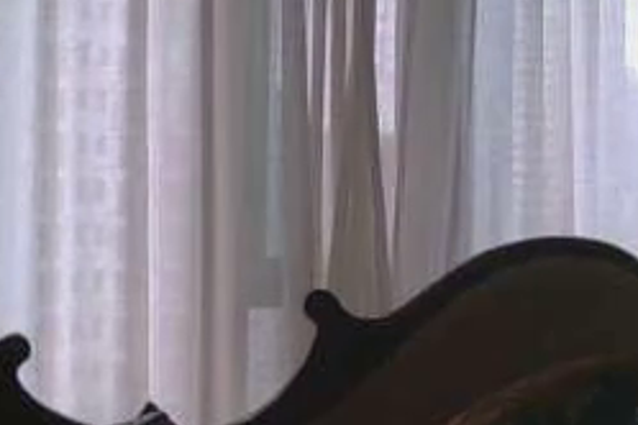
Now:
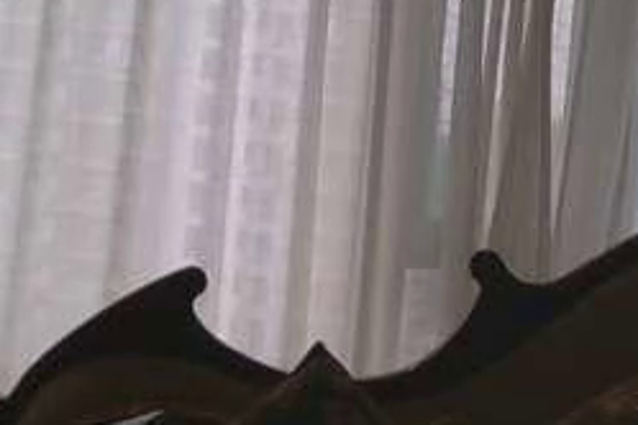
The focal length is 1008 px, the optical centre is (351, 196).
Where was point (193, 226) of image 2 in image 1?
[20, 286]
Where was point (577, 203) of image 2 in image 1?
[412, 232]
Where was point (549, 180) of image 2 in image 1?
[383, 209]
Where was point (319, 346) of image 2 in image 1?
[151, 407]
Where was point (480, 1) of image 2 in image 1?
[301, 35]
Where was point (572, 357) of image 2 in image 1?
[413, 388]
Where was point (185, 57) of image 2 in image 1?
out of view
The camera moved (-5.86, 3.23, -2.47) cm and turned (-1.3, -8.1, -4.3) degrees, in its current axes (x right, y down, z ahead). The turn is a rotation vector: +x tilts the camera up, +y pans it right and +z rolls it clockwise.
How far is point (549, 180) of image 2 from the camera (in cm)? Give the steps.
Same point in image 1: (383, 209)
Lens distortion: small
With the camera's turn undone = (383, 209) rotated by (1.3, 8.1, 4.3) degrees = (527, 194)
Disparity in x = 527 - 549 = -22 px
Pixels from centre = 527 - 351 = 176 px
Depth = (focal length * move right - pixels from centre * move ahead) / disparity = (1008 * (-5.86) - 176 * (-2.47)) / (-22) = (-5906.88 - (-434.72)) / (-22) = -5472.16 / (-22) = 248.7 cm
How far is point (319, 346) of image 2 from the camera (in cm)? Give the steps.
Same point in image 1: (151, 407)
Lens distortion: small
With the camera's turn undone = (151, 407) rotated by (1.3, 8.1, 4.3) degrees = (282, 370)
Disparity in x = 282 - 319 = -37 px
Pixels from centre = 282 - 351 = -69 px
Depth = (focal length * move right - pixels from centre * move ahead) / disparity = (1008 * (-5.86) - (-69) * (-2.47)) / (-37) = (-5906.88 - 170.43) / (-37) = -6077.31 / (-37) = 164.3 cm
